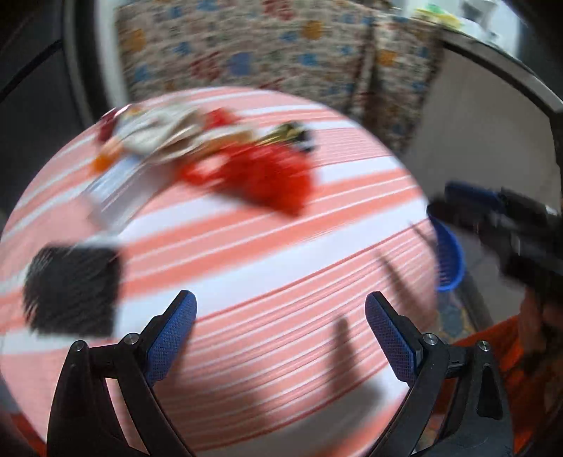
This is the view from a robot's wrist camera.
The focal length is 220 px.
What depth would a depth sensor at the camera report for the spot at column 330, row 236? Answer: 169 millimeters
What depth would a depth sensor at the camera report for the spot at column 226, row 341? Answer: 115 millimeters
is the spot at column 422, row 110 nearer to camera compared to the spot at column 241, row 159 Answer: No
For my depth test, please say which of the spot at column 191, row 74 and the spot at column 291, row 212 is the farther object. Answer: The spot at column 191, row 74
